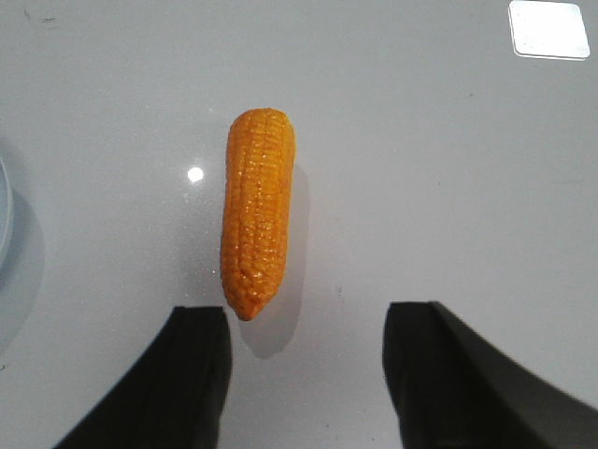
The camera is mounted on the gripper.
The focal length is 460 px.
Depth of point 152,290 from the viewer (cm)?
28.8

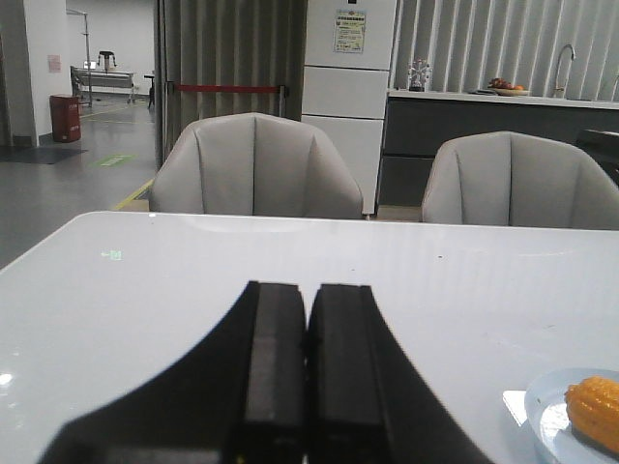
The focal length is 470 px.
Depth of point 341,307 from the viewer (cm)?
10.0

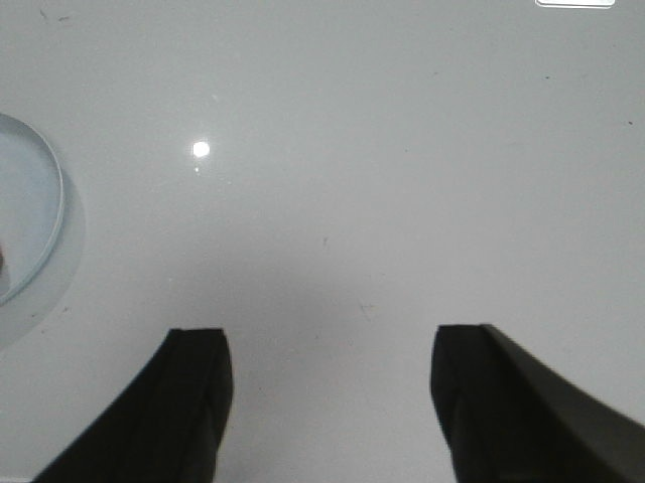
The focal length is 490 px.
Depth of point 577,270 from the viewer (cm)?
38.1

